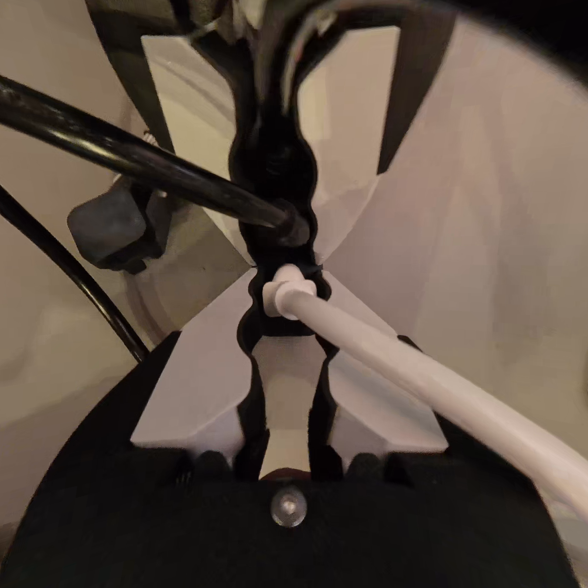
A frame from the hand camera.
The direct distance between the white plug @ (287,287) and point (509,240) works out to 152 mm.
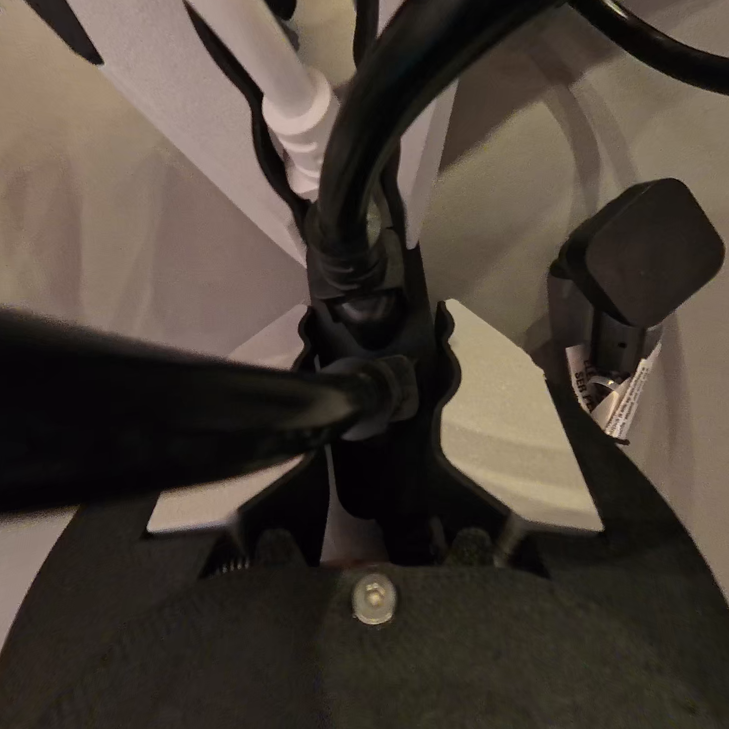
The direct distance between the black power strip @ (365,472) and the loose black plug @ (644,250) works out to 99 mm.
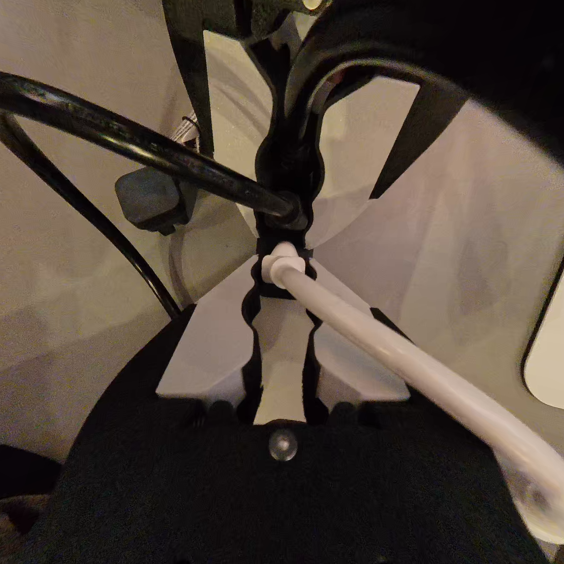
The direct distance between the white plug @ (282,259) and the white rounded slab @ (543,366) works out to 221 mm.
